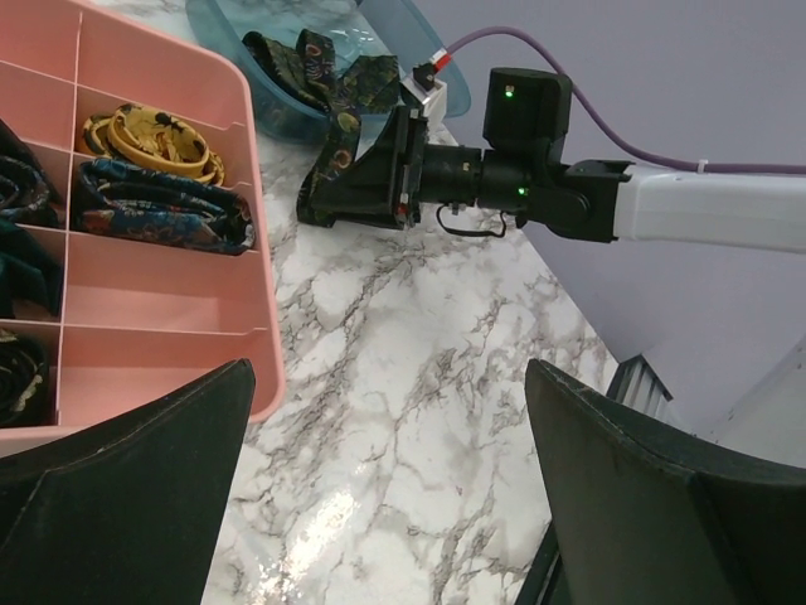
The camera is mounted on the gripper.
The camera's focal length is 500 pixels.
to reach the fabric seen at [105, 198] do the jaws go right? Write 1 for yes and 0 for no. 0
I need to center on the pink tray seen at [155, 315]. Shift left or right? Left.
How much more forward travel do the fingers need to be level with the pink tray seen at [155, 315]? 14.7 centimetres.
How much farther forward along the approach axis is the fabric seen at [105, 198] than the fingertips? 16.4 centimetres.
